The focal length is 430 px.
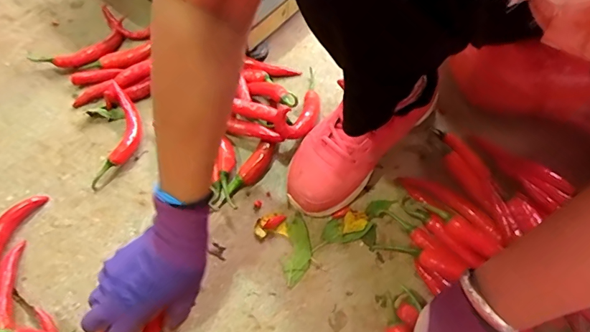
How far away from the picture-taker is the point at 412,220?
0.501m

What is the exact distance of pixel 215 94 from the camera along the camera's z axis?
33.9 centimetres

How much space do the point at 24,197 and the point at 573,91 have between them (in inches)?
26.47

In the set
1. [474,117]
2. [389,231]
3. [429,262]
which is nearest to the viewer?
[429,262]

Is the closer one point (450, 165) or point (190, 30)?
point (190, 30)

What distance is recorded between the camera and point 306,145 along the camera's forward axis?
1.678ft

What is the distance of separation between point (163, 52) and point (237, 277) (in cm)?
26.3

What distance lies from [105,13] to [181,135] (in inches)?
16.25

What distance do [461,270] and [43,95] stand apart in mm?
572

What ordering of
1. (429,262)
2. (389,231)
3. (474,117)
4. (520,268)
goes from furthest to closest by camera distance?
(474,117) > (389,231) > (429,262) > (520,268)

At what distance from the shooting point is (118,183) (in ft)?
1.732

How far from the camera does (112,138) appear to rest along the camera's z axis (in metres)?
0.566

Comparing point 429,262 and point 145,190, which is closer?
point 429,262

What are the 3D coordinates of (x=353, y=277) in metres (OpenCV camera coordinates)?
(0.064, 0.120, 0.473)

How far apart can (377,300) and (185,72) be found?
30.3 cm

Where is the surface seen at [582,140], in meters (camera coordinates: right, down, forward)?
(0.381, -0.033, 0.547)

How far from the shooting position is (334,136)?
49.3cm

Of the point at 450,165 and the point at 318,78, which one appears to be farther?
the point at 318,78

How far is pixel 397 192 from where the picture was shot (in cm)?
51.5

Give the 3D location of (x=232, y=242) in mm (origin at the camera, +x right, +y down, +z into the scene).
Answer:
(-69, 85, 495)

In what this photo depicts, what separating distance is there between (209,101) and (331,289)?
0.809ft

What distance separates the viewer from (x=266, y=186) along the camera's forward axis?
528 millimetres

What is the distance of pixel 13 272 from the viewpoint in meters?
0.474
